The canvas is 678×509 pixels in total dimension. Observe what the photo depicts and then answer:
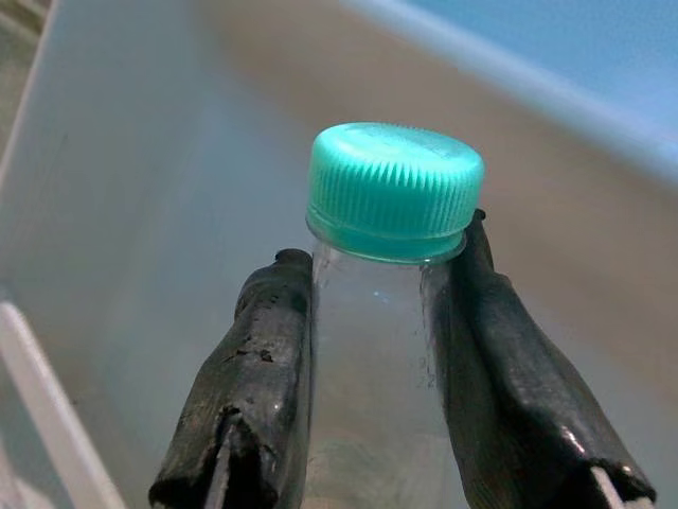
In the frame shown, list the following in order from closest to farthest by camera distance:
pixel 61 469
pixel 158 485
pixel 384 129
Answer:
pixel 158 485 < pixel 384 129 < pixel 61 469

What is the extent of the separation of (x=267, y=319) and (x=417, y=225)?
0.091ft

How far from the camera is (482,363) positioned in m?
0.06

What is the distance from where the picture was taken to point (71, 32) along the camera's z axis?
180 millimetres

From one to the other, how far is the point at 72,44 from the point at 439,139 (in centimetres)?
18.1

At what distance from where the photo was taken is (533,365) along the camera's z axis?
0.198 feet

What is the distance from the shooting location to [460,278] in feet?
0.25

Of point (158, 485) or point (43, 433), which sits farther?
point (43, 433)

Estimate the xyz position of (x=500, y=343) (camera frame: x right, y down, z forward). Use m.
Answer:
(0.024, 0.014, 0.064)

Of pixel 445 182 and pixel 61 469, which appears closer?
pixel 445 182

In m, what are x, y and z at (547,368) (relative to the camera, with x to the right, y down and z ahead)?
(0.030, 0.017, 0.060)

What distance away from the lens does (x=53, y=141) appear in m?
0.20

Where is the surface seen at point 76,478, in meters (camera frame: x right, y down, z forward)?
(-0.110, 0.097, 0.181)

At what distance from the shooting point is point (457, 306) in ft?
0.25

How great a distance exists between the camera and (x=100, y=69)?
18.9 centimetres

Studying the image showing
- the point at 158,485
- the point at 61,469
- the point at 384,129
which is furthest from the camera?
the point at 61,469

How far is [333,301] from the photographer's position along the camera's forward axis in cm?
7.8

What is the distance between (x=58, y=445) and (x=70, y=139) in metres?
0.14

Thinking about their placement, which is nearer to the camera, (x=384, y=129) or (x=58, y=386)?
(x=384, y=129)

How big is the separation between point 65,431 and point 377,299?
0.18 meters

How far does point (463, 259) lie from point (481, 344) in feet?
0.06

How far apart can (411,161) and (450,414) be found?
4.9cm

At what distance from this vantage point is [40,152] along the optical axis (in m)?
0.20
